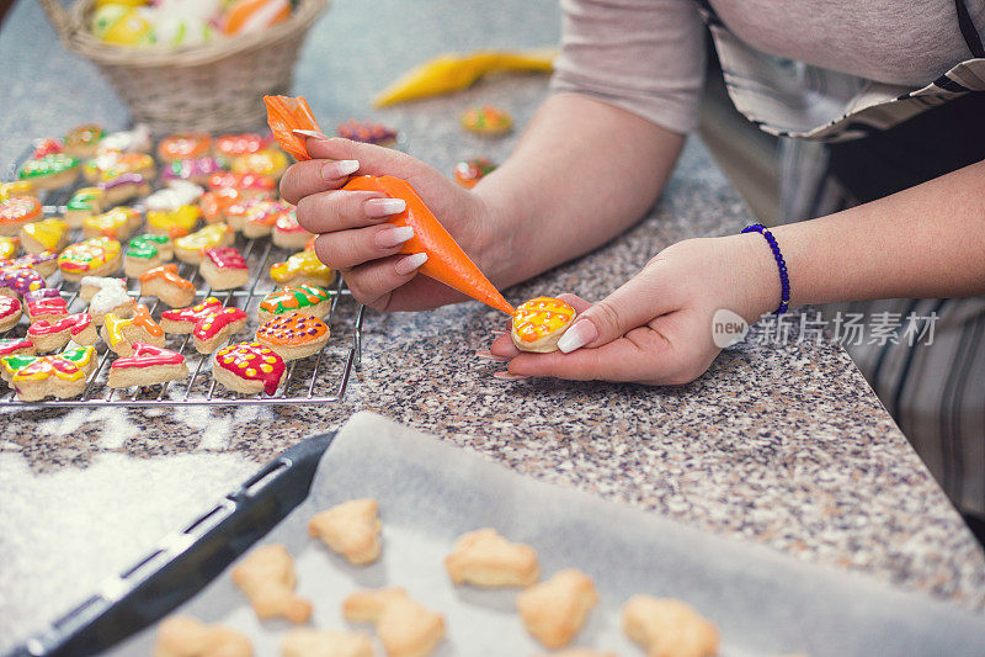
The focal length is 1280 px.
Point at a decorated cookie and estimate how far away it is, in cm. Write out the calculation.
Location: (147, 366)
Opposite edges: (110, 372), (184, 360)
Size in pixels = √((184 − 110)² + (372 − 360)²) = 75 px
True size ≈ 4.7 cm
Distance from the camera = focal length × true size ÷ size in pixels = 1280 × 4.7 ÷ 75 = 80.2 cm
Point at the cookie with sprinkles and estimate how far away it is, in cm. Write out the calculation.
Location: (293, 335)
Opposite edges: (256, 335), (329, 334)
Size in pixels = √((329 − 256)² + (335 − 334)²) = 73 px
True size ≈ 4.7 cm
Distance from the camera = focal length × true size ÷ size in pixels = 1280 × 4.7 ÷ 73 = 82.4 cm
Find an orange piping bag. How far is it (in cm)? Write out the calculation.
Location: (434, 243)
Opposite edges: (369, 176), (510, 314)
Size in pixels = √((510 − 369)² + (314 − 176)²) = 197 px
True size ≈ 12.9 cm
Distance from the camera = focal length × true size ÷ size in pixels = 1280 × 12.9 ÷ 197 = 83.8 cm
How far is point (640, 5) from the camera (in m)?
0.99
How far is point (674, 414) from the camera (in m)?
0.79
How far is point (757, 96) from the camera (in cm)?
99.7
